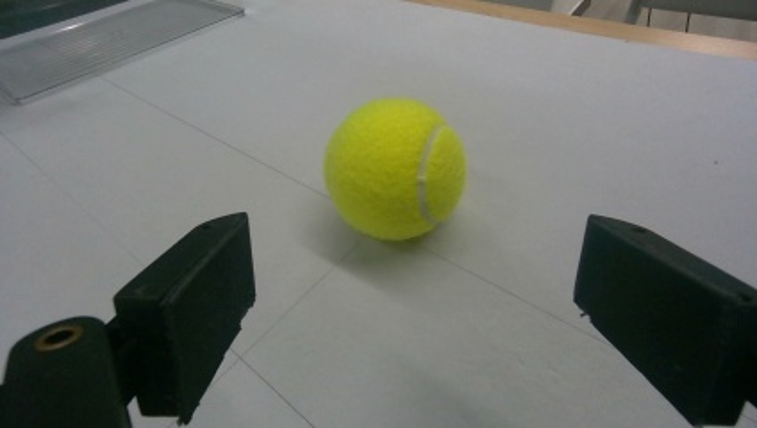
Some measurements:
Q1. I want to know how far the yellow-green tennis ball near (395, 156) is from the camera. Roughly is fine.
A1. Estimated at 16 cm.

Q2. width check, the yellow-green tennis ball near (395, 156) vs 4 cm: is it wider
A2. Yes.

